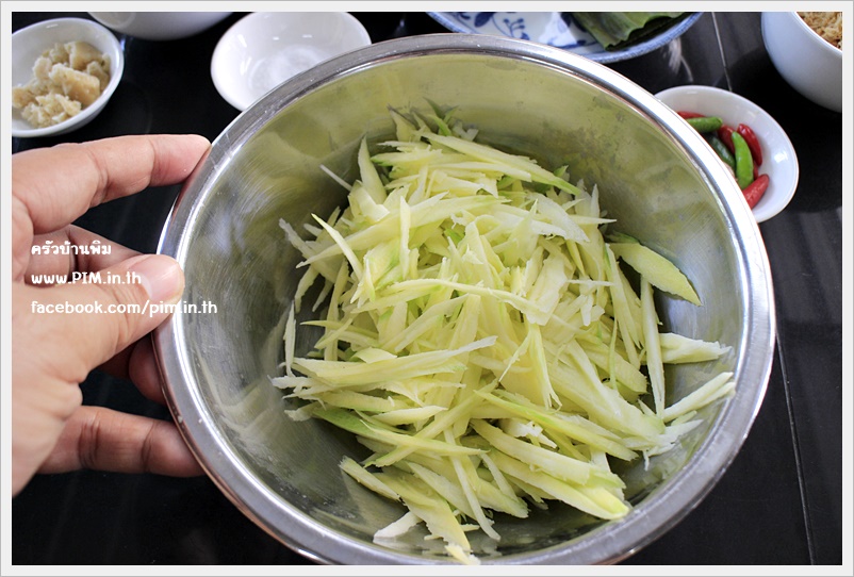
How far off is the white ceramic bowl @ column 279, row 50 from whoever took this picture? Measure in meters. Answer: Approx. 0.464 m.
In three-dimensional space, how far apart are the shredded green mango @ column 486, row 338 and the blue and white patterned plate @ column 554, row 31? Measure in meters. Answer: Approx. 0.207 m.
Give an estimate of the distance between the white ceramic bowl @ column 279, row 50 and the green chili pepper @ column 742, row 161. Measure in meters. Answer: Approx. 0.246 m.
